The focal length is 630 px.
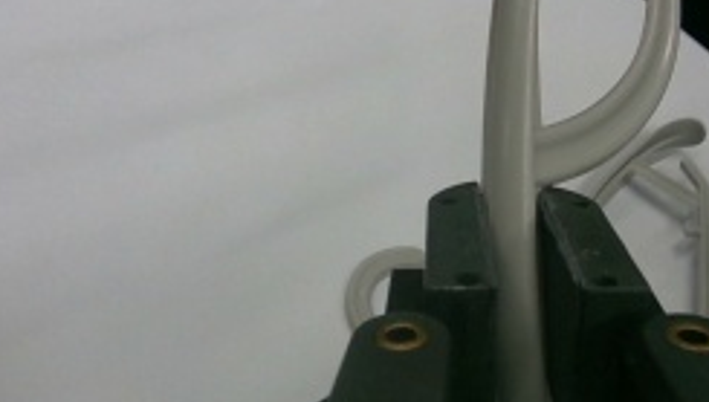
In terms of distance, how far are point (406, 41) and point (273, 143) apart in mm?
145

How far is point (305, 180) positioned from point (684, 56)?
0.39 meters

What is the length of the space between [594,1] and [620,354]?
0.55 m

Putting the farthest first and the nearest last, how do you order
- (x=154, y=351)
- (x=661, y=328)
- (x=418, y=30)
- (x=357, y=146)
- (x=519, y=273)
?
(x=418, y=30)
(x=357, y=146)
(x=154, y=351)
(x=519, y=273)
(x=661, y=328)

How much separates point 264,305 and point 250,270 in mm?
19

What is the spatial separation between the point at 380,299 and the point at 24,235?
0.512ft

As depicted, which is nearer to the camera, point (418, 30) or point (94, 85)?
point (94, 85)

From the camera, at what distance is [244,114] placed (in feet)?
1.20

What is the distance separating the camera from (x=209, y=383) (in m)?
0.27

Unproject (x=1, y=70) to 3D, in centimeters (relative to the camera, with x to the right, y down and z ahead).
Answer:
(-17.6, -6.6, 35.0)

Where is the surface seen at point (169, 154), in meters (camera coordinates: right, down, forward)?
(-0.092, -0.024, 0.338)

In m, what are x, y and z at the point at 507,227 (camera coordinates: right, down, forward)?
(0.027, 0.005, 0.109)

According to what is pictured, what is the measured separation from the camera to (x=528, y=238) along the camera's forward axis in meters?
0.11

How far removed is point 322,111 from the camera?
382 mm

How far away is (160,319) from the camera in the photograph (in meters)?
0.28

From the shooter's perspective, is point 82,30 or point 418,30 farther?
point 418,30

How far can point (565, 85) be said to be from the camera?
0.46m

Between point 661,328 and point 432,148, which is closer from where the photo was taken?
point 661,328

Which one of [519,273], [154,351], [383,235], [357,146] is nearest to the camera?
[519,273]

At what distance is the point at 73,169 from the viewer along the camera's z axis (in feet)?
1.05

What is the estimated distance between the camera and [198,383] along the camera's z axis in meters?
0.27

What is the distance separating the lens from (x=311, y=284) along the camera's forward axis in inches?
12.01

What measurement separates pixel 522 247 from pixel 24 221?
0.26m
